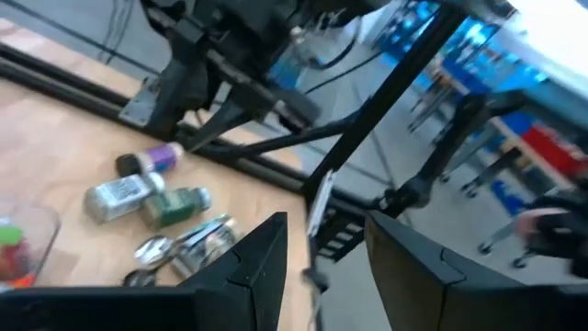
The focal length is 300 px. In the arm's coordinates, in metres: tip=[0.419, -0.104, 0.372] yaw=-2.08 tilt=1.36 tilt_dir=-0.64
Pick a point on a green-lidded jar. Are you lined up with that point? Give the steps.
Green-lidded jar: pixel (170, 206)
Going straight down, the gripper lands: below the picture
Error right in the picture: about -0.056 m
Error up in the picture: about 0.275 m
Picture right, in the arm's axes = (cos(yaw), sin(yaw)) = (cos(-2.08), sin(-2.08)) = (-0.487, -0.873)
Picture up, in the arm's axes = (-sin(yaw), cos(yaw)) = (0.873, -0.487)
Move = error right * picture right + error up * picture up = -0.056 * (-0.487, -0.873) + 0.275 * (0.873, -0.487) = (0.267, -0.085) m
Target = tip + move = (0.419, -0.104) + (0.267, -0.085) = (0.686, -0.189) m
Distance to move = sqrt(0.267^2 + (-0.085)^2) = 0.280 m
Lined up (within 0.02 m)? 0.280 >= 0.02, so no
